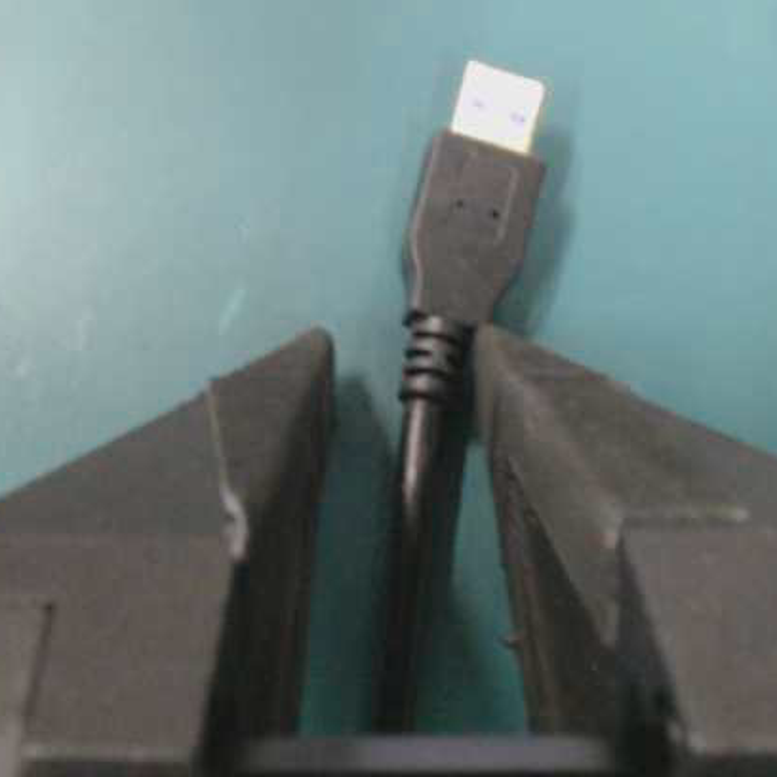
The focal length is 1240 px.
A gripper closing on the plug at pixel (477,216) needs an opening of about 1.2 cm.
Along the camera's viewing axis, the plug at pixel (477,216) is 13.4 cm out.
